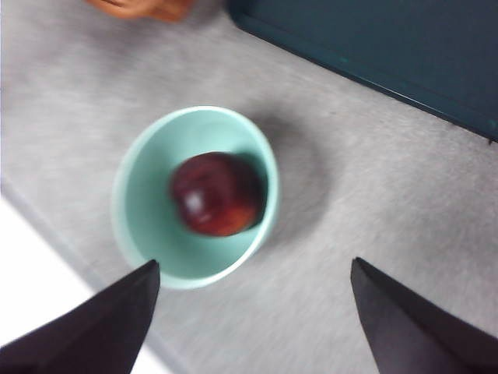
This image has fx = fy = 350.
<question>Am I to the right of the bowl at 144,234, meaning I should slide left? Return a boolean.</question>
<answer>true</answer>
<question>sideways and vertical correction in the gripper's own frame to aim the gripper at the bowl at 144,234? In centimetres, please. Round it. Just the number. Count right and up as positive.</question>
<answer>(-8, -6)</answer>
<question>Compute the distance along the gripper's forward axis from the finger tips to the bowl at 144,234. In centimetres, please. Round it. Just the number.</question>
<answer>13</answer>
